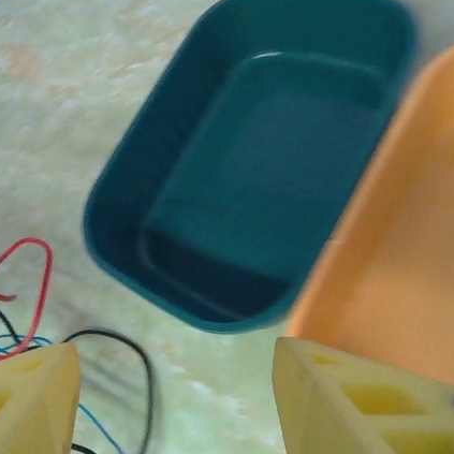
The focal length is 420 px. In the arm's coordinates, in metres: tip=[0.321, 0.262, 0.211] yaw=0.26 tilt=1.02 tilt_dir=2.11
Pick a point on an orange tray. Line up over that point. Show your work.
Orange tray: at (407, 287)
Spot straight below the gripper: (313, 405)
Error right in the image ≈ 0.066 m
Error up in the image ≈ 0.060 m
Image right, in the arm's axes = (cos(yaw), sin(yaw)) = (cos(0.26), sin(0.26)) = (0.966, 0.257)
Image up, in the arm's axes = (-sin(yaw), cos(yaw)) = (-0.257, 0.966)
Move = error right × image right + error up × image up = 0.066 × (0.966, 0.257) + 0.060 × (-0.257, 0.966) = (0.048, 0.075) m
New position = tip + move = (0.321, 0.262) + (0.048, 0.075) = (0.369, 0.337) m
Length of the move = √(0.048² + 0.075²) = 0.089 m
Lined up before the move (within 0.02 m)? 0.089 ≥ 0.02, so no
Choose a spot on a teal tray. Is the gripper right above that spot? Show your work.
Teal tray: at (221, 193)
Spot straight below the gripper: (313, 405)
Error right in the image ≈ -0.043 m
Error up in the image ≈ 0.151 m
Image right, in the arm's axes = (cos(yaw), sin(yaw)) = (cos(0.26), sin(0.26)) = (0.966, 0.257)
Image up, in the arm's axes = (-sin(yaw), cos(yaw)) = (-0.257, 0.966)
Move = error right × image right + error up × image up = -0.043 × (0.966, 0.257) + 0.151 × (-0.257, 0.966) = (-0.080, 0.135) m
New position = tip + move = (0.321, 0.262) + (-0.080, 0.135) = (0.241, 0.397) m
Length of the move = √((-0.080)² + 0.135²) = 0.157 m
Lined up (within 0.02 m)? 0.157 ≥ 0.02, so no
